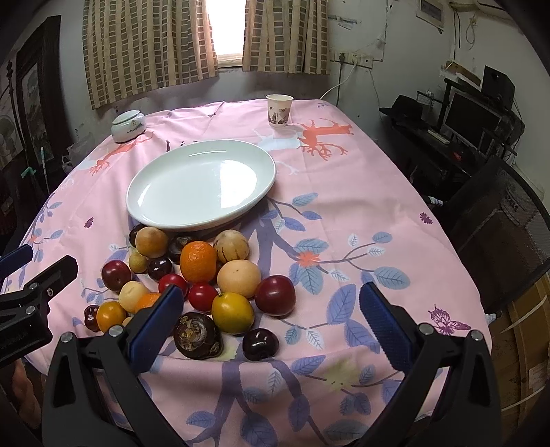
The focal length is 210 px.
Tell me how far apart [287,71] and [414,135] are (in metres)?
0.751

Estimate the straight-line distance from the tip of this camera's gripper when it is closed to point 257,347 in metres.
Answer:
0.077

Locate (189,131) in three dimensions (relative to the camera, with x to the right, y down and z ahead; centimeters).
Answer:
(-24.4, -27.4, 54.7)

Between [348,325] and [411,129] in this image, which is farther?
[411,129]

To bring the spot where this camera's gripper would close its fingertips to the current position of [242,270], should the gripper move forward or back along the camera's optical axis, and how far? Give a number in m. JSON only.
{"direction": "forward", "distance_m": 0.078}

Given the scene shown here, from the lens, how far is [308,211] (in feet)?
0.994

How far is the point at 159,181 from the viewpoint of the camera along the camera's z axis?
0.355m

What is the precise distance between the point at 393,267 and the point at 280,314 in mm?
148

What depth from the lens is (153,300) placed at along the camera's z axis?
0.168 m

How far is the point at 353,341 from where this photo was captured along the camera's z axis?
0.173 m

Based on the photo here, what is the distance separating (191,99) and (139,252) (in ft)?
4.002

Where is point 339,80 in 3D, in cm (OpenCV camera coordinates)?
(41.2, -88.0, 102.0)

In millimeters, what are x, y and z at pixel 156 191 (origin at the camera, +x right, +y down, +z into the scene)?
(-207, -60, 336)

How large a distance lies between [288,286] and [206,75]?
1231 mm

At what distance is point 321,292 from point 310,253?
0.054 m

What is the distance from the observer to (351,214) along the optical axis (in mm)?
295

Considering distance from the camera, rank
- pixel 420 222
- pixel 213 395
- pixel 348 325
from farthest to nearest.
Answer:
pixel 420 222
pixel 348 325
pixel 213 395

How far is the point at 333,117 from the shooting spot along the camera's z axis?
572mm

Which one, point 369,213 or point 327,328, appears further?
point 369,213

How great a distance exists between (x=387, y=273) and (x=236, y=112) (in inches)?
25.77

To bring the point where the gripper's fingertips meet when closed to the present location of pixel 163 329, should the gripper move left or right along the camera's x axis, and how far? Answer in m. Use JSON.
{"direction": "left", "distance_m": 0.052}

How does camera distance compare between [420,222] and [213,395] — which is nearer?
[213,395]

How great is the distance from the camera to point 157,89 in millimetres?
989

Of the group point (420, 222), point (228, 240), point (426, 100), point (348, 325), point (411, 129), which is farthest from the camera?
point (426, 100)

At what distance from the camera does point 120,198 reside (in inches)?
13.19

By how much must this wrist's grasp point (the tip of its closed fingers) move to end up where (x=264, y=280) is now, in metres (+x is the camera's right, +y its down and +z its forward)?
(-0.009, 0.017, 0.070)

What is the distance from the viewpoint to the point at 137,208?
28.3cm
